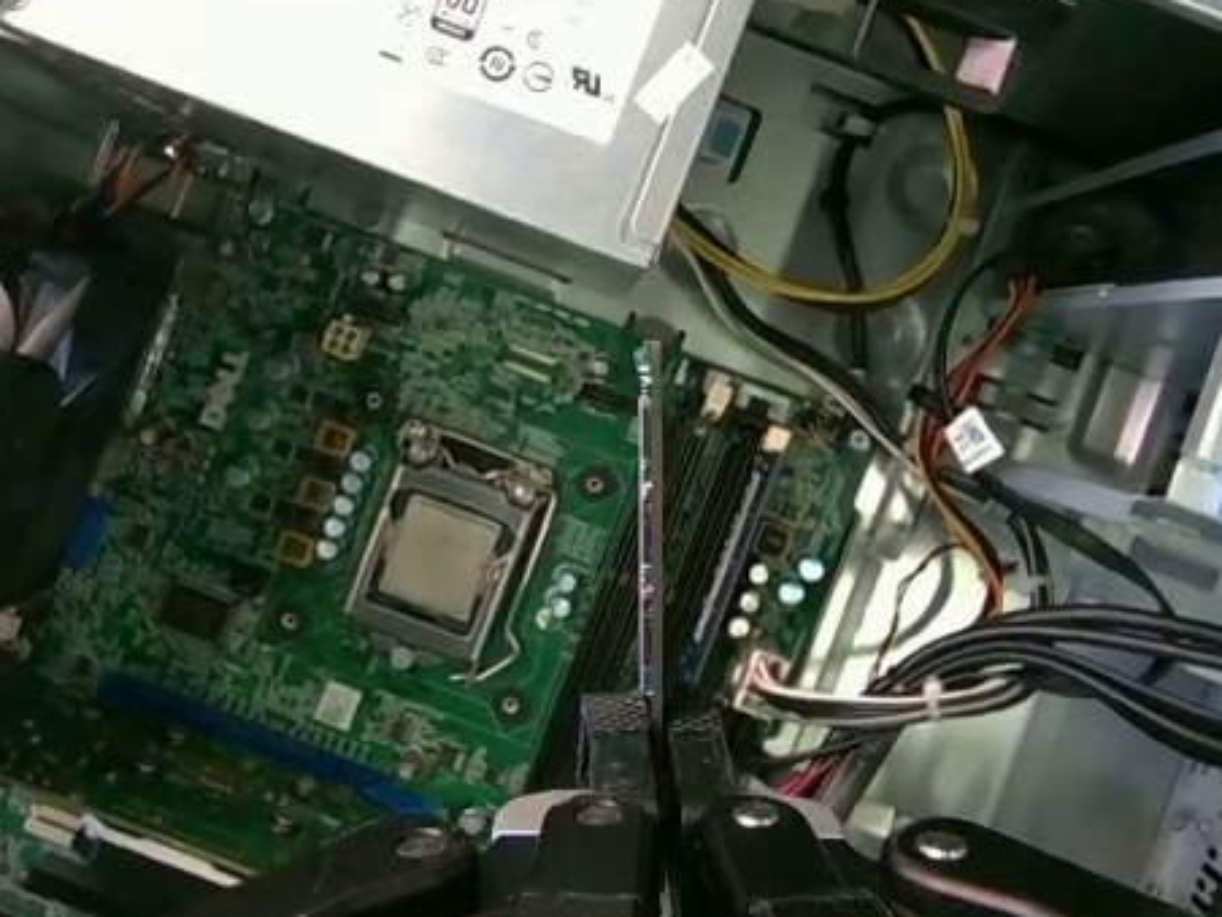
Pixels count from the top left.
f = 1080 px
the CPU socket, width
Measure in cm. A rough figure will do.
about 5 cm
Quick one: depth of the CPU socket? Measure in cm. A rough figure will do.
about 33 cm
